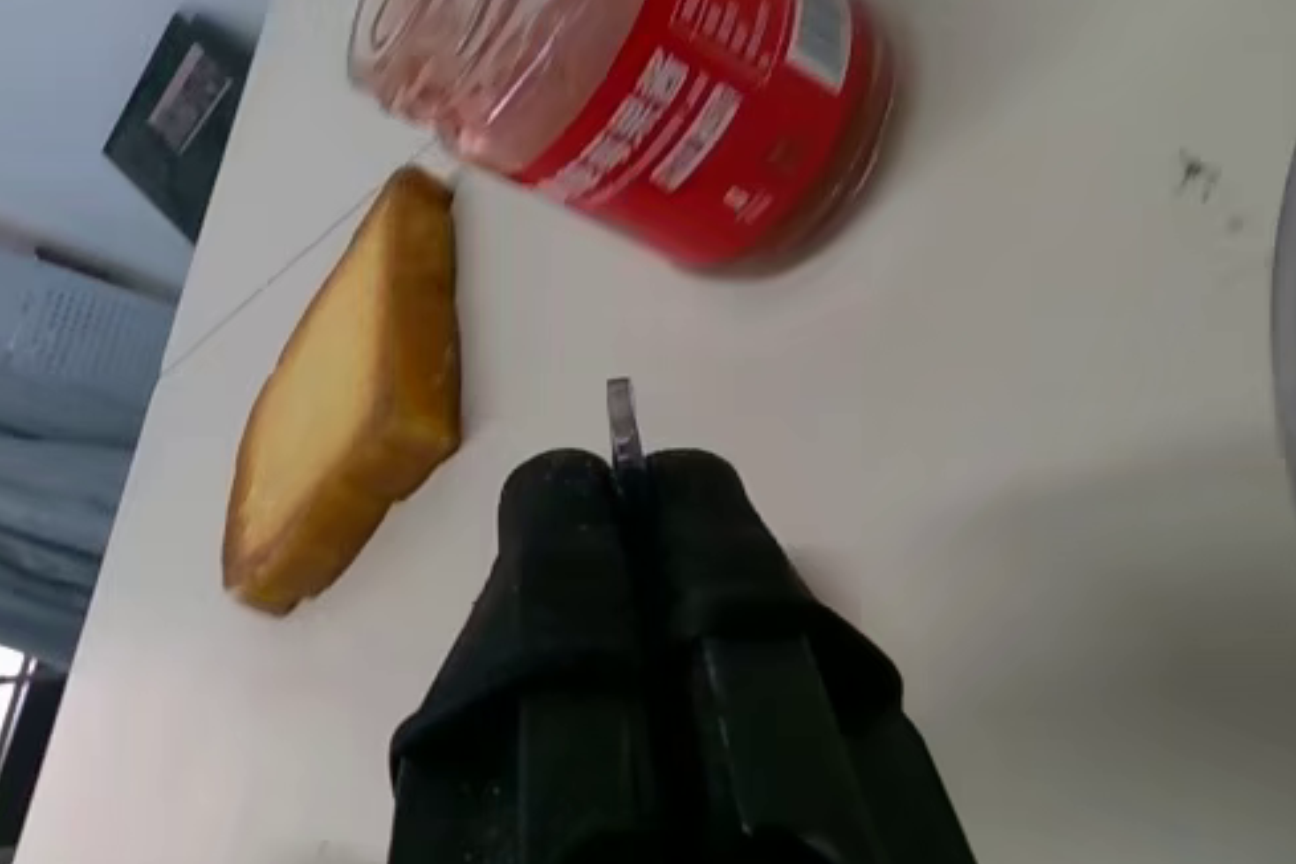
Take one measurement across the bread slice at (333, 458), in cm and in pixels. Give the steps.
Actual size ≈ 12.9 cm
Opposite edges: (249, 600), (454, 256)
Apparent size = √((454 − 249)² + (600 − 256)²) = 400 px
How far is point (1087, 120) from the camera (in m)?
0.145
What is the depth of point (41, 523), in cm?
137.2
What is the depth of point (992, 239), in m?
0.153
